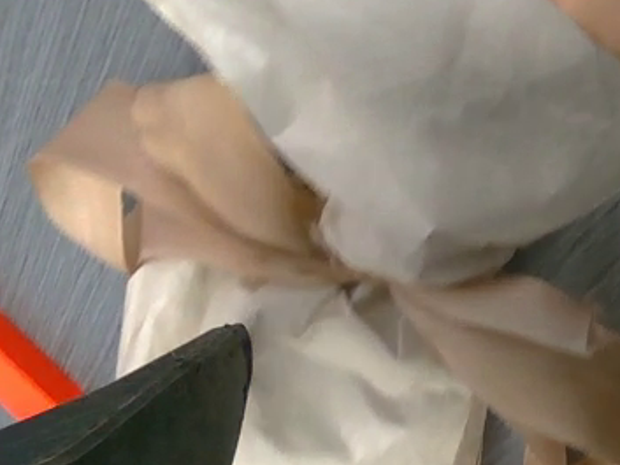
* **spatial distance the spot at pixel <613, 307> to the spot at pixel <141, 139> (centimeters):** 11.4
* **measured depth of the spot at pixel <527, 7> (centimeters):** 8.6
* **straight-line distance the spot at pixel <527, 7> to the spot at pixel <28, 337> (centimeters):** 29.1
* **d(the spot at pixel <211, 230>, the spot at pixel <325, 432>) (centimeters):** 4.8
* **depth to the spot at pixel <613, 307> (centimeters):** 17.0
* **the spot at pixel <141, 139> distance from lens (centimeters):** 17.7
* **nearest pick (the spot at pixel <28, 337>, the spot at pixel <53, 171>):** spot at pixel <53, 171>
